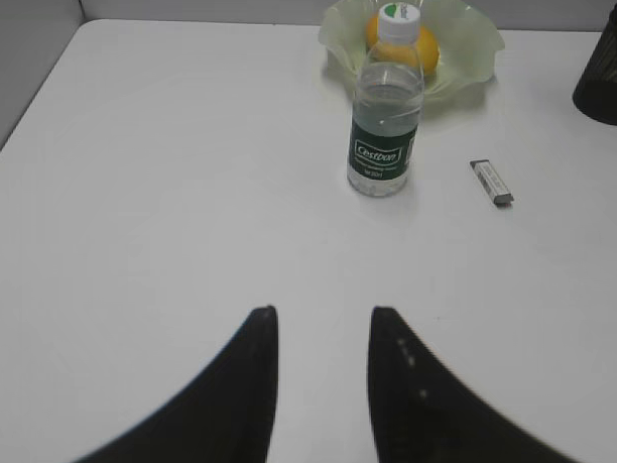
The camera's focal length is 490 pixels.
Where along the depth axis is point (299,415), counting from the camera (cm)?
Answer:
I'd say 34.5 centimeters.
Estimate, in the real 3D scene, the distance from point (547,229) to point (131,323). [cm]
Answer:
Close to 36.8 centimeters.
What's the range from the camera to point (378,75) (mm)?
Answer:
About 387 millimeters.
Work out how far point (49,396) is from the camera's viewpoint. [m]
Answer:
Estimated at 0.349 meters.
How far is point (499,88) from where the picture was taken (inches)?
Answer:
Close to 23.4 inches.
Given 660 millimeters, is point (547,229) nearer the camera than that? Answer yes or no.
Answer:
yes
